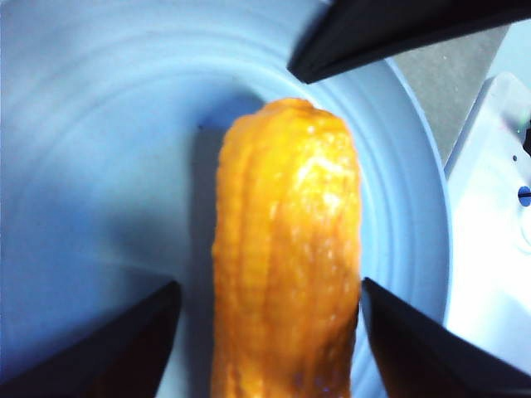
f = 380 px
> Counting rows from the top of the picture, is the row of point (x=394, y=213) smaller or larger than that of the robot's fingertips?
smaller
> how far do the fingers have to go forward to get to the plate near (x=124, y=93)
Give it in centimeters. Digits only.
2.0
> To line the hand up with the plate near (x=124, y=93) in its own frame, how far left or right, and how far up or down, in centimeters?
left 4.8 and up 6.0
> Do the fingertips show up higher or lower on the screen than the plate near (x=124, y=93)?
lower
